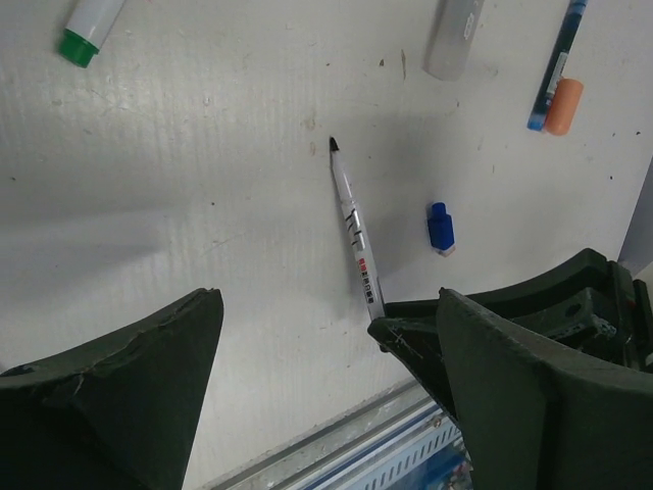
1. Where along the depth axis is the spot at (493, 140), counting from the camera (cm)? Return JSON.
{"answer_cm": 29.2}
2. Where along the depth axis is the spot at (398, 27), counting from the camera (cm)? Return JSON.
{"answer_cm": 20.9}
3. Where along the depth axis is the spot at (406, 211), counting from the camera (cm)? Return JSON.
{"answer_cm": 26.0}
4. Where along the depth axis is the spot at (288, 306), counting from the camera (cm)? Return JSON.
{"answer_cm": 22.5}
